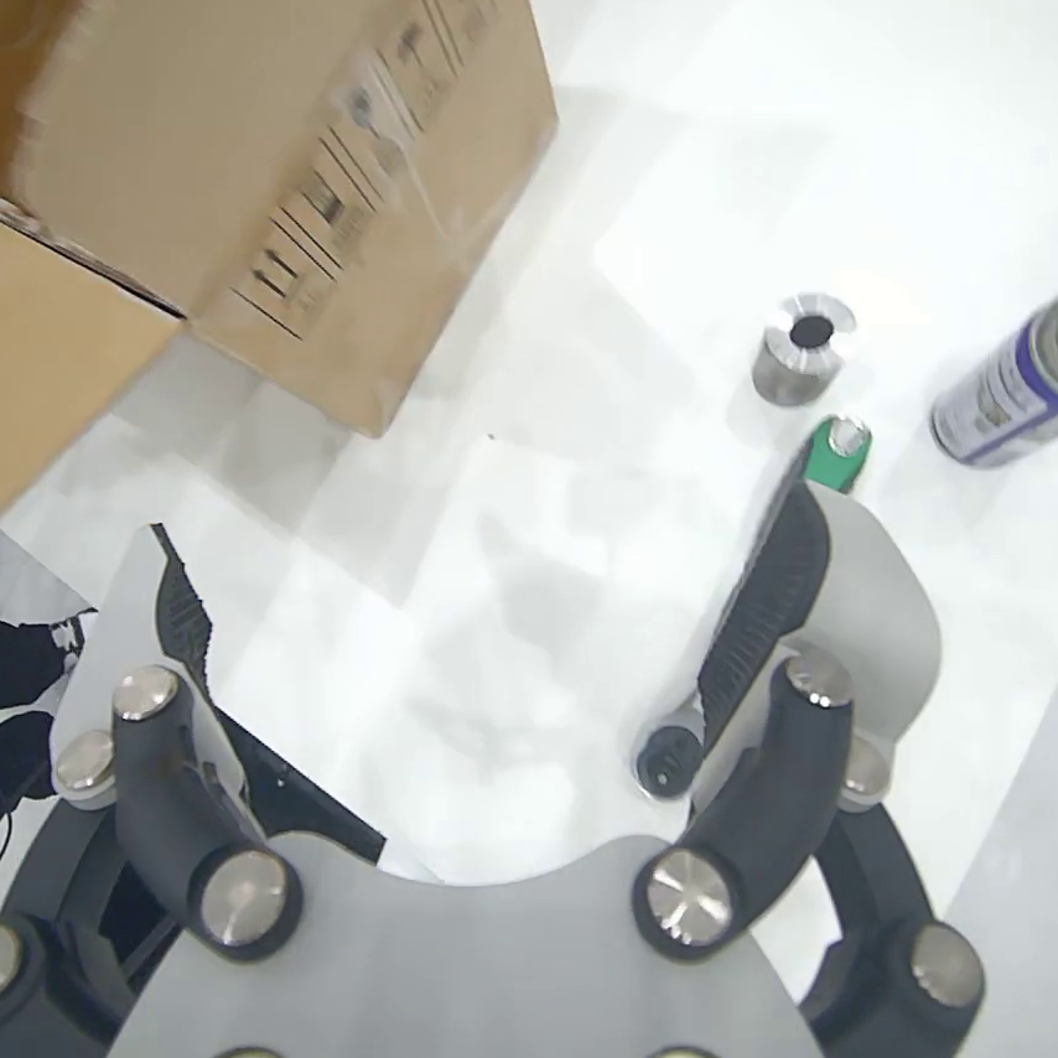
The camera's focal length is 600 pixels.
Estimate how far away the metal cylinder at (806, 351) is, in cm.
26.0
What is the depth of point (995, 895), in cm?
24.1
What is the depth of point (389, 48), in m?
0.239
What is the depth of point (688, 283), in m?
0.340
